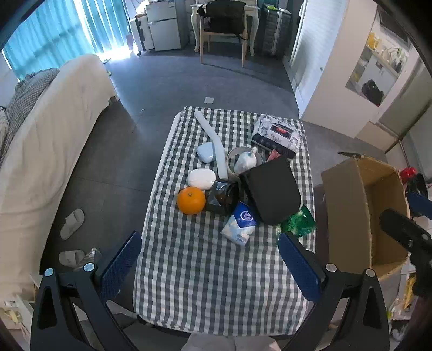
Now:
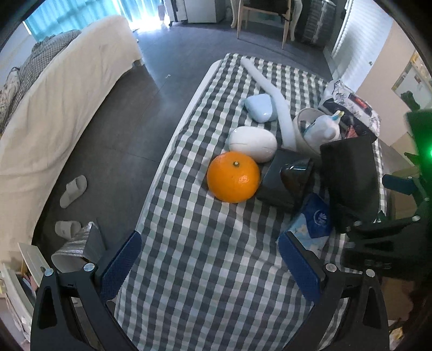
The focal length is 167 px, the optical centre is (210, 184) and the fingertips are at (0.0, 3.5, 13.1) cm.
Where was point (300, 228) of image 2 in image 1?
[232, 223]
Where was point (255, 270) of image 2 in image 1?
[212, 250]
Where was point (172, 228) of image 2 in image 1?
[163, 233]
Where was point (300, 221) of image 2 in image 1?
[231, 219]
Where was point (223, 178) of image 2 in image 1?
[185, 202]
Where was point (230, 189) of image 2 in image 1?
[190, 208]
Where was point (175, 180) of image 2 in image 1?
[161, 206]
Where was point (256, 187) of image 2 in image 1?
[204, 204]
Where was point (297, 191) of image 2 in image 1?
[225, 204]
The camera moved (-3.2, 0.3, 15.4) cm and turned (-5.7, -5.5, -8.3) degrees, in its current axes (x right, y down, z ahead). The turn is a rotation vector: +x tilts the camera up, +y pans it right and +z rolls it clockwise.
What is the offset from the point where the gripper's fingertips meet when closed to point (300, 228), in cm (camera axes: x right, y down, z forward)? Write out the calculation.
Same point in image 1: (232, 223)
Lens distortion: too large to triangulate
Depth by eye ~ 15.4 cm
Right of the camera ~ 9.6 cm
Down from the camera ~ 4.6 cm
From the fingertips = (right, down, depth) - fingertips = (9.6, 4.6, 15.4) - (0.0, 3.5, 13.1) = (9.6, 1.1, 2.3) cm
Would the fingertips close on that exact spot? no
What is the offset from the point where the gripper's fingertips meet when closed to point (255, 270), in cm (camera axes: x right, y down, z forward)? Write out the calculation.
Same point in image 1: (212, 250)
Lens distortion: too large to triangulate
Depth by eye ~ 16.3 cm
Right of the camera ~ 5.0 cm
Down from the camera ~ 9.5 cm
From the fingertips = (right, down, depth) - fingertips = (5.0, 9.5, 16.3) - (0.0, 3.5, 13.1) = (5.0, 6.0, 3.2) cm
Would the fingertips close on that exact spot? no
